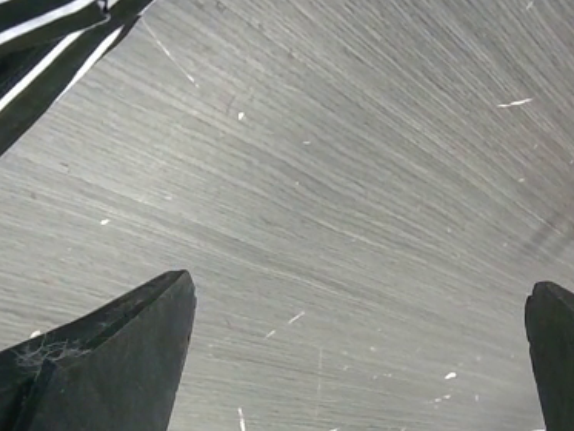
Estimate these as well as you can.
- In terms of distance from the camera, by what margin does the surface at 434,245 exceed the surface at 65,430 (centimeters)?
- Around 27.4 cm deeper.
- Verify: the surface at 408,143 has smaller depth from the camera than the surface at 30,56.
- No
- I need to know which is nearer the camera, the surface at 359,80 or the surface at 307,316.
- Going with the surface at 359,80.
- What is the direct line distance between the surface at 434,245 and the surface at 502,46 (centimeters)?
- That's roughly 12.7 cm.
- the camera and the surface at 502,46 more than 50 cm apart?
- No
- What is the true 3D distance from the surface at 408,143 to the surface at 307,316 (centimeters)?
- They're about 11.8 cm apart.
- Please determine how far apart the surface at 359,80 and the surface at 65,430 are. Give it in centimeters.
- approx 21.5 cm
